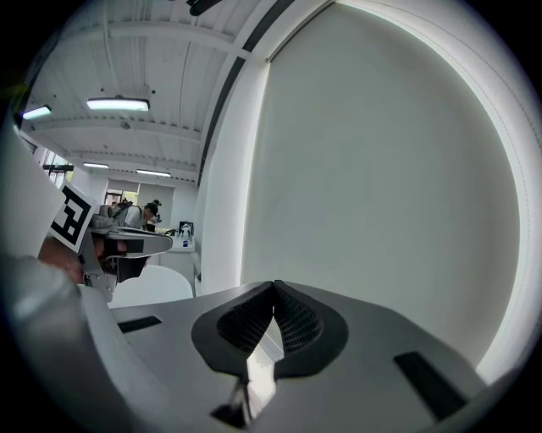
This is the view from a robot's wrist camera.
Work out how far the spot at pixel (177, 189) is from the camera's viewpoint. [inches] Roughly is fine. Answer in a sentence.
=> I'd say 182 in.
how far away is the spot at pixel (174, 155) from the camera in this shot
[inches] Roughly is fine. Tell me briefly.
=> 120 in from the camera.
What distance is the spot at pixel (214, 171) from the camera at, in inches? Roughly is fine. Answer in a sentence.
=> The depth is 26 in.
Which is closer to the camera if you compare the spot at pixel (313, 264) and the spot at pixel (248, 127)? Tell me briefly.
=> The spot at pixel (313, 264), it seems.
